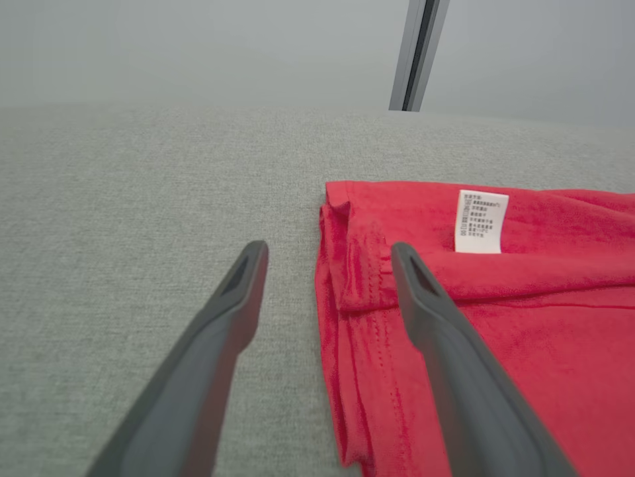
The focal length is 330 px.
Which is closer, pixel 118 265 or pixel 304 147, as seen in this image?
pixel 118 265

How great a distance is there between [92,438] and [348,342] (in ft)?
0.327

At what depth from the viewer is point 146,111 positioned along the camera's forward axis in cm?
34.7

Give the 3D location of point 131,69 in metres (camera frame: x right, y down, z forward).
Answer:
(-0.346, -0.315, 0.607)

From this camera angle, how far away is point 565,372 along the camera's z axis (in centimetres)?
13.7

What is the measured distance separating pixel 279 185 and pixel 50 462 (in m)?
0.177

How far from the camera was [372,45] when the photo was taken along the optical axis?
591mm

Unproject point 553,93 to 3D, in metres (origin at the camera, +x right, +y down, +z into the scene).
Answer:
(0.518, -0.317, 0.657)

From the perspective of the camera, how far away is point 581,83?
64.1cm

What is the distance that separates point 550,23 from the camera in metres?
0.565

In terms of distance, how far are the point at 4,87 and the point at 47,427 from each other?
2.598 feet

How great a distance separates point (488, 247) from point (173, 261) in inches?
6.77

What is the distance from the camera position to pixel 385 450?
11.1cm

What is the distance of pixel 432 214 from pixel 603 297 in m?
0.103

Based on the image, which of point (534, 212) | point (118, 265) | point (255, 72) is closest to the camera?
point (118, 265)

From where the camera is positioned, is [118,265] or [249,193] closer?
[118,265]

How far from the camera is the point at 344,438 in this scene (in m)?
0.117

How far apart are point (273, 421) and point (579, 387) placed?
130 mm

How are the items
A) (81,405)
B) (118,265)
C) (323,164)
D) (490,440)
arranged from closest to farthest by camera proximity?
(490,440) < (81,405) < (118,265) < (323,164)

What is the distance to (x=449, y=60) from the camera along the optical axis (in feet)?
2.020

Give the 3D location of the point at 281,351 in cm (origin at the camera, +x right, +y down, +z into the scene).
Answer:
(-1.5, 4.9, 14.3)

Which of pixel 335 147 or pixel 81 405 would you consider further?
pixel 335 147

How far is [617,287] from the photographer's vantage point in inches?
6.58
